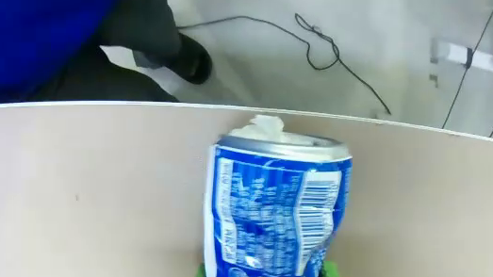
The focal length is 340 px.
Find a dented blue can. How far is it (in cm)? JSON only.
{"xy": [276, 236], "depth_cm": 11.1}
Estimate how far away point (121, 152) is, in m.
0.152
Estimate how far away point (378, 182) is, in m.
0.156
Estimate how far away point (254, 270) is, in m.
0.115
